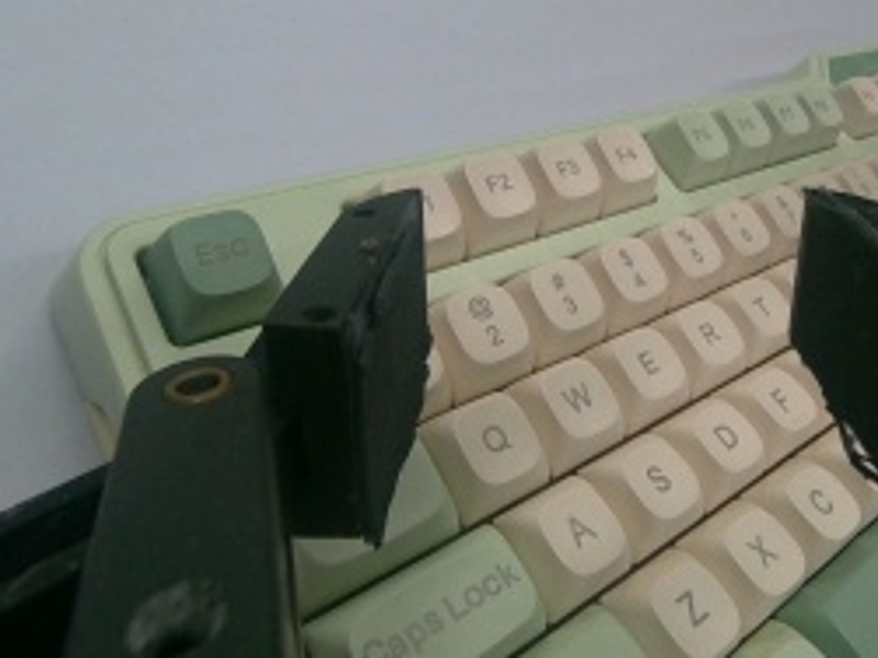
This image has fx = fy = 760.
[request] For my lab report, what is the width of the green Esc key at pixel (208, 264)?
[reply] 20mm
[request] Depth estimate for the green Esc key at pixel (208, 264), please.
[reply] 120mm
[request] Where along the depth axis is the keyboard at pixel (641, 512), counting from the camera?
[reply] 126mm
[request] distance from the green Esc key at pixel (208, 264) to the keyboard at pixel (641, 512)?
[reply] 81mm
